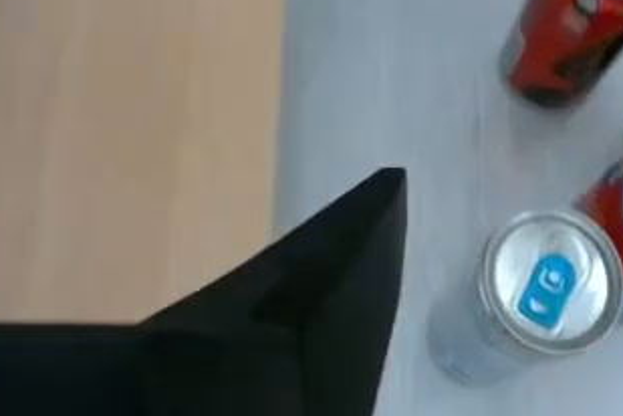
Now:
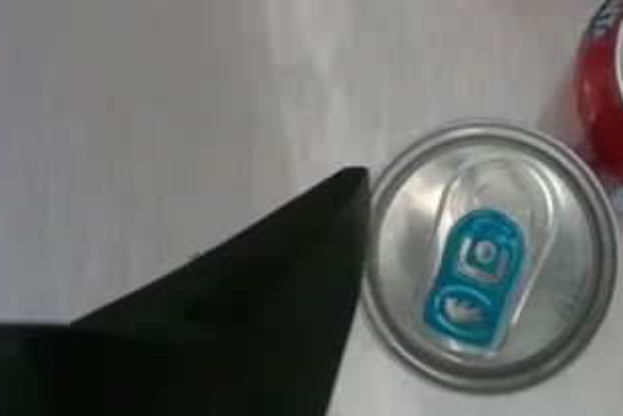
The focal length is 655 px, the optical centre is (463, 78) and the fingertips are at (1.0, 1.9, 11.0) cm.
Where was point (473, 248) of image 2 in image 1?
[548, 273]
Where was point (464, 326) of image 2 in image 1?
[538, 314]
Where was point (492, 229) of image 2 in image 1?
[559, 265]
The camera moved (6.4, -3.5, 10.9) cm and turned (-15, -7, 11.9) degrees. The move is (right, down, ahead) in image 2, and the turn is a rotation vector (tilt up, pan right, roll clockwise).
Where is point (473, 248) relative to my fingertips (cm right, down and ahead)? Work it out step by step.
Match in image 1: (548, 273)
Lens distortion: small
Corrected for the turn = (548, 273) rotated by (15, 7, -11.9) degrees = (647, 70)
Disparity in y = 70 - 248 = -178 px
Pixels from centre = 70 - 78 = -8 px
Depth = (focal length * move down - pixels from centre * move ahead) / disparity = (655 * (-3.5) - (-8) * 10.9) / (-178) = (-2292.5 - (-87.2)) / (-178) = -2205.3 / (-178) = 12.4 cm
Right of the camera = (x - centre x) * depth / focal length = (473 - 463) * 12.4 / 655 = 0.2 cm
Down from the camera = (y - centre y) * depth / focal length = (248 - 78) * 12.4 / 655 = 3.2 cm
From the fingertips = (right, down, depth) - fingertips = (0.2, 3.2, 12.4) - (1.0, 1.9, 11.0) = (-0.8, 1.3, 1.4) cm
Would closing now pinch that exact spot? maybe
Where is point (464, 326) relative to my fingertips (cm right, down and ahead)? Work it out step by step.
Match in image 1: (538, 314)
Lens distortion: small
Corrected for the turn = (538, 314) rotated by (15, 7, -11.9) degrees = (643, 110)
Disparity in y = 110 - 326 = -216 px
Pixels from centre = 110 - 78 = 32 px
Depth = (focal length * move down - pixels from centre * move ahead) / disparity = (655 * (-3.5) - 32 * 10.9) / (-216) = (-2292.5 - 348.8) / (-216) = -2641.3 / (-216) = 12.2 cm
Right of the camera = (x - centre x) * depth / focal length = (464 - 463) * 12.2 / 655 = 0.0 cm
Down from the camera = (y - centre y) * depth / focal length = (326 - 78) * 12.2 / 655 = 4.6 cm
From the fingertips = (right, down, depth) - fingertips = (0.0, 4.6, 12.2) - (1.0, 1.9, 11.0) = (-1.0, 2.7, 1.2) cm
Would closing now pinch that exact spot? no
